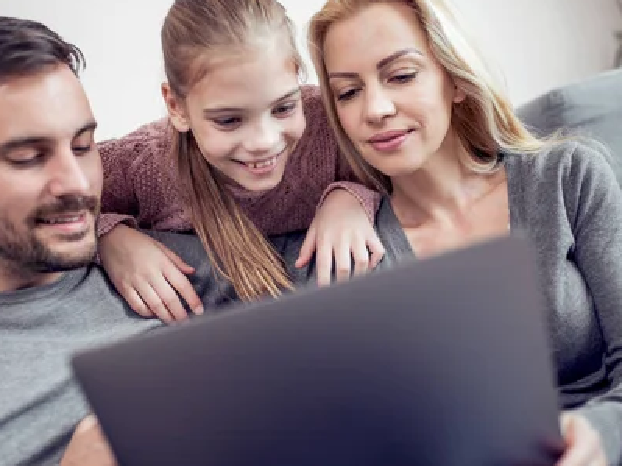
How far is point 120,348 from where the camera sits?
0.61 metres

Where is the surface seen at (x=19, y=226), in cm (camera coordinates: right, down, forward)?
(-38, -1, 106)

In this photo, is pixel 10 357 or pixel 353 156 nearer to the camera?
pixel 10 357

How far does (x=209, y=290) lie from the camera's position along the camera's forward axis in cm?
122

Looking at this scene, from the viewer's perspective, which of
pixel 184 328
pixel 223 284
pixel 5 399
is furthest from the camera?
pixel 223 284

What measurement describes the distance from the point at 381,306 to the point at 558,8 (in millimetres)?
2054

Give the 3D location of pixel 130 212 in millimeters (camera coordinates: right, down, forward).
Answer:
(-298, -33, 1358)

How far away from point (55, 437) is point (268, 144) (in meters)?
0.47

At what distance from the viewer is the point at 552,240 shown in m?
1.12

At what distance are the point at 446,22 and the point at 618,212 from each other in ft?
1.14

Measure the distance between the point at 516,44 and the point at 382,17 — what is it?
1.33 metres

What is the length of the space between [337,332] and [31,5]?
1.42 metres

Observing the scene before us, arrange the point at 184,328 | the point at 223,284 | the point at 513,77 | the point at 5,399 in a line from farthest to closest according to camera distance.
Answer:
1. the point at 513,77
2. the point at 223,284
3. the point at 5,399
4. the point at 184,328

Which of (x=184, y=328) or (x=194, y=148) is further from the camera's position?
(x=194, y=148)

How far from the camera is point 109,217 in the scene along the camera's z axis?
4.11 feet

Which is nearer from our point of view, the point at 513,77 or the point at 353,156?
the point at 353,156

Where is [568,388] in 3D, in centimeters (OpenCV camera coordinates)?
(34, 21, 112)

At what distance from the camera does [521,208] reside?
1.18 m

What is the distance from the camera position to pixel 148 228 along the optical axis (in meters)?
1.33

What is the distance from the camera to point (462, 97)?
121cm

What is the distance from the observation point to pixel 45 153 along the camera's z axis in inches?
41.2

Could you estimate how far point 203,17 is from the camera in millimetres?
1115

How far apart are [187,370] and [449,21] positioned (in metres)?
0.74
